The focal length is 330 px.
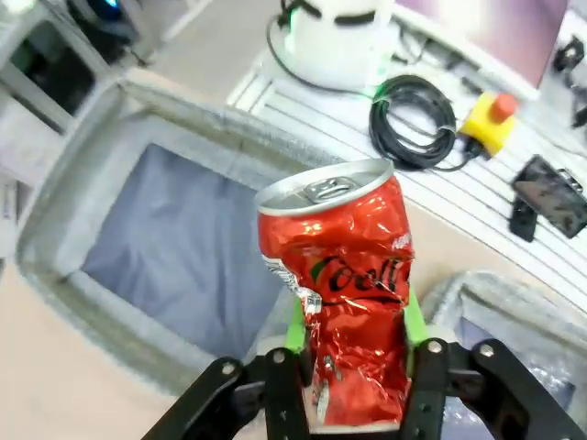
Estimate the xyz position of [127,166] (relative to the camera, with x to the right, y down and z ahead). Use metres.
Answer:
(-0.183, -0.065, 0.333)

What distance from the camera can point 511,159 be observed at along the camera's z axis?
466 millimetres

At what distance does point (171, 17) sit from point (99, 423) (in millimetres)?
1580

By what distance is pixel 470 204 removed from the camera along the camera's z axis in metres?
0.449

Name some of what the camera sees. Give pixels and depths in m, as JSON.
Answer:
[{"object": "red can", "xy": [344, 276], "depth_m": 0.110}]

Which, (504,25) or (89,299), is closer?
(89,299)

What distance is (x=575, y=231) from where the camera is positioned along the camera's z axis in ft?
1.222

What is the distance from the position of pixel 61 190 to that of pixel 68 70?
1060mm

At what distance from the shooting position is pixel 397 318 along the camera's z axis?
0.115m

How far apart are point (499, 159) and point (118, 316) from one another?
0.578 meters

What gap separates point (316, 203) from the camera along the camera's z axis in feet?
0.351

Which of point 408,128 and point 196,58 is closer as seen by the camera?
point 408,128

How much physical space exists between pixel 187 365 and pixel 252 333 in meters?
0.072

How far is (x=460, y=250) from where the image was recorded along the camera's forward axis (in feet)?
1.064

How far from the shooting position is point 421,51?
0.486 m

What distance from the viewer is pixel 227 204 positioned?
0.331m

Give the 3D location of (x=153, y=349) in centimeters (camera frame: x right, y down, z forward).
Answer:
(-13.6, 12.1, 28.8)

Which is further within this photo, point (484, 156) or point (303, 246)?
point (484, 156)
